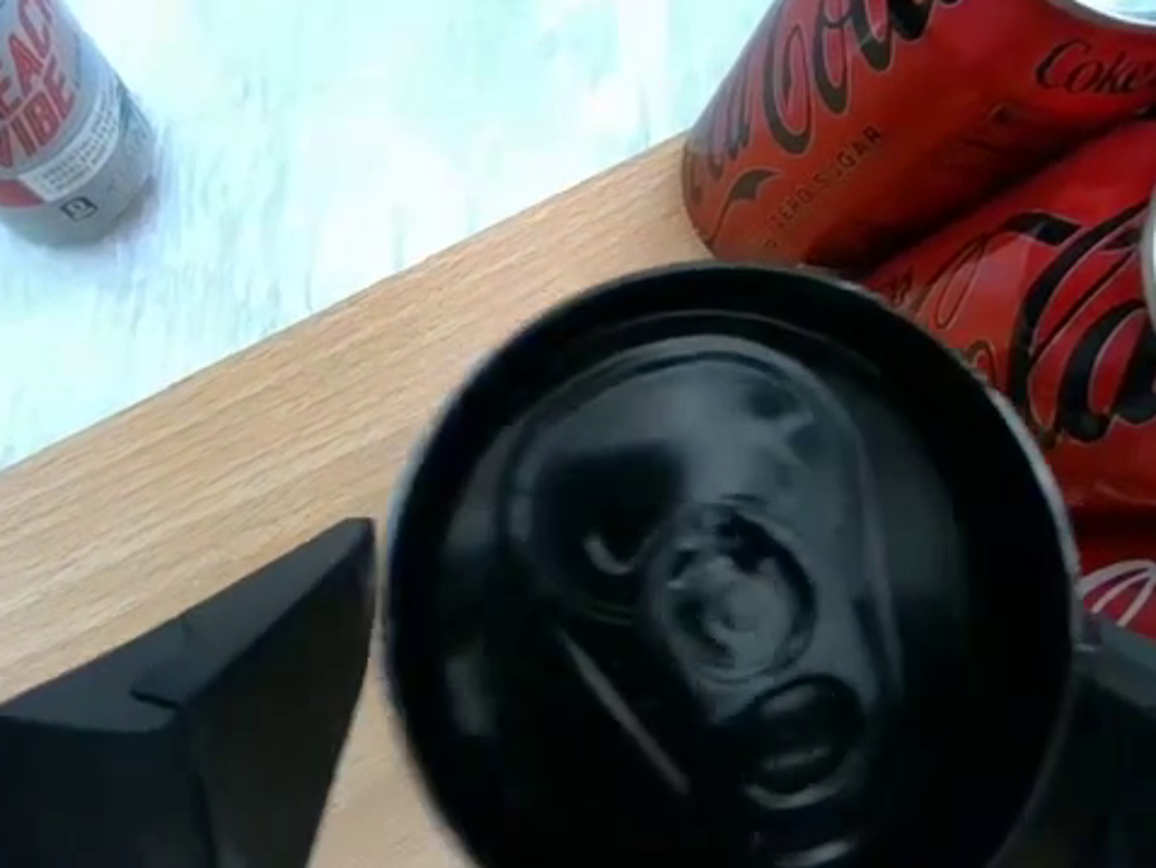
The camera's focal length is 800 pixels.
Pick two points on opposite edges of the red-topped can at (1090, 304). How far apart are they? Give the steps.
Physical size ≈ 5.8 cm
Opposite edges: (1090, 143), (1090, 506)
Apparent size = 506 − 143 = 363 px
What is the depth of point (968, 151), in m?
0.139
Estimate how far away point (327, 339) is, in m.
0.213
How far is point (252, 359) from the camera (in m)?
0.210
